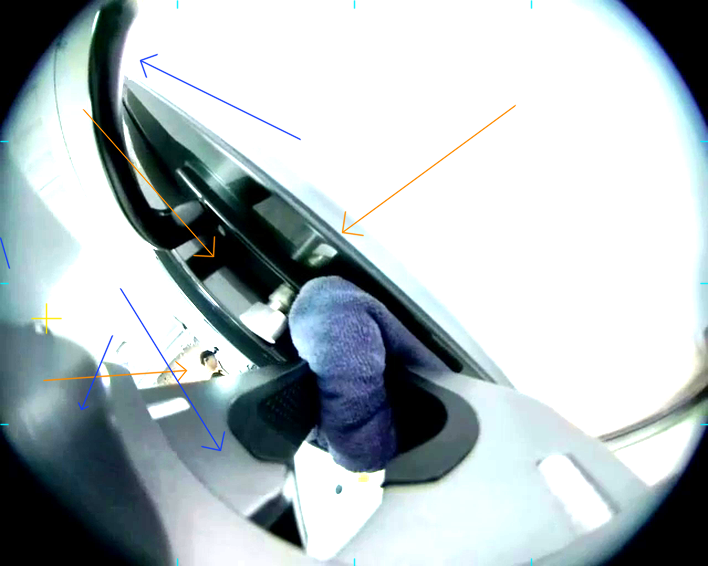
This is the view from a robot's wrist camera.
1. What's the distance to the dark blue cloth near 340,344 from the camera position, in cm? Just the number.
8.2
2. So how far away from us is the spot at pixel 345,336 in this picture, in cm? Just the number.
8.3
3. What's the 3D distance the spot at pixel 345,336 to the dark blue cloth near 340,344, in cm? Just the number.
0.5
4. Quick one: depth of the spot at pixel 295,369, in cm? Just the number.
7.8
